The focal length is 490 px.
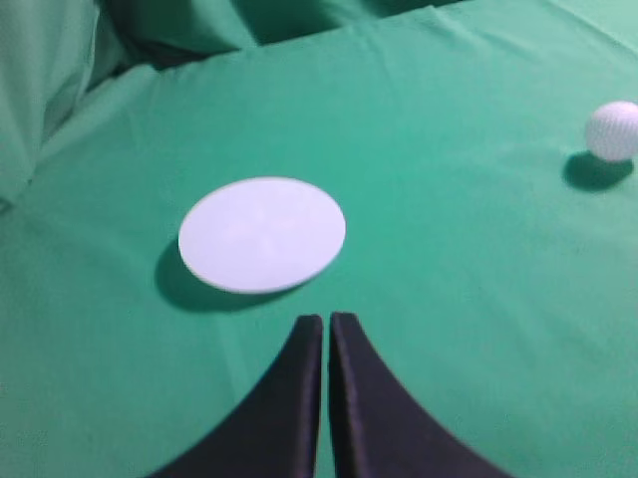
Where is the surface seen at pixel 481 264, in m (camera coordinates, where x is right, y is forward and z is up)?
(0.099, 0.299, -0.026)

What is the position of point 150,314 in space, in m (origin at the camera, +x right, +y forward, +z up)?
(-0.108, 0.315, -0.059)

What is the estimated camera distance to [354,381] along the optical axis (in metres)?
0.086

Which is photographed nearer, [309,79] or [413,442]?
[413,442]

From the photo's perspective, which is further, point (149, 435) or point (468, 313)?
point (468, 313)

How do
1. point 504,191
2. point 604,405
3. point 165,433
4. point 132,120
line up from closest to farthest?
1. point 604,405
2. point 165,433
3. point 504,191
4. point 132,120

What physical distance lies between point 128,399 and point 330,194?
7.79 inches

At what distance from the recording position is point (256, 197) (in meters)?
0.378

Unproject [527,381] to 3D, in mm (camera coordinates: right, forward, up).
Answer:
(100, 237, -77)

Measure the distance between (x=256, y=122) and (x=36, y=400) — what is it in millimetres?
310

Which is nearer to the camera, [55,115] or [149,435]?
[149,435]

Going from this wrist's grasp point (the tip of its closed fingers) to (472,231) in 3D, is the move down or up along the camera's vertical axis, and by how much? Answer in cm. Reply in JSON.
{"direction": "up", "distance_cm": 2.6}

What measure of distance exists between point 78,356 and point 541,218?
0.302 metres

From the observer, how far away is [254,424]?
0.072 metres

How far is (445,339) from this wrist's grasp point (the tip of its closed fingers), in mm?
160

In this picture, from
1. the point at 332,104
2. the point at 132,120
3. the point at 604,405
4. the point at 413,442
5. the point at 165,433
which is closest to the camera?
the point at 413,442

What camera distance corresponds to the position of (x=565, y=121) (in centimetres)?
39.8

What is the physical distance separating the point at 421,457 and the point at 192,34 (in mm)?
670

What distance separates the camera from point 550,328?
0.257 meters

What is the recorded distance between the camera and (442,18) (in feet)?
2.033

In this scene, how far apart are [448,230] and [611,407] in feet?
0.454

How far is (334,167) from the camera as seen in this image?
40.8 centimetres

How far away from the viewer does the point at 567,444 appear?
213 millimetres

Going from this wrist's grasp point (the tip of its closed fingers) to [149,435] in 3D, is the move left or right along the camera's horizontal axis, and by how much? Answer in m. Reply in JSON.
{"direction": "left", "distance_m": 0.089}

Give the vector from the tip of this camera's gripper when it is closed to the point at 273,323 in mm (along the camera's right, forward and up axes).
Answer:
(-29, 172, -28)

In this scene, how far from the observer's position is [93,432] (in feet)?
0.844

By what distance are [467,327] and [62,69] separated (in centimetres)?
52.0
